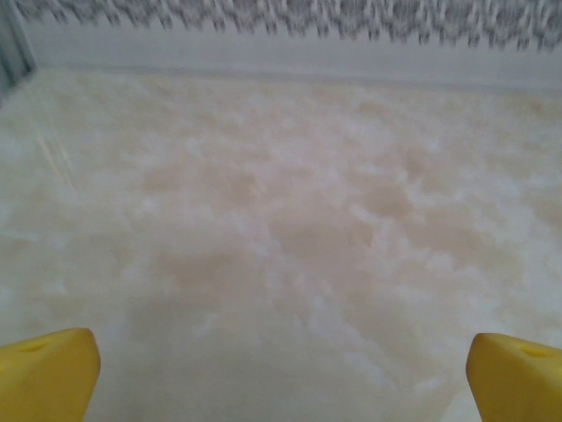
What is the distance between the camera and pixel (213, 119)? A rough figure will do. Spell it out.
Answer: fourteen inches
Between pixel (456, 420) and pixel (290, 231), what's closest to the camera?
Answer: pixel (456, 420)
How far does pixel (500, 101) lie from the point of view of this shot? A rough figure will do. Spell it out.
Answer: sixteen inches
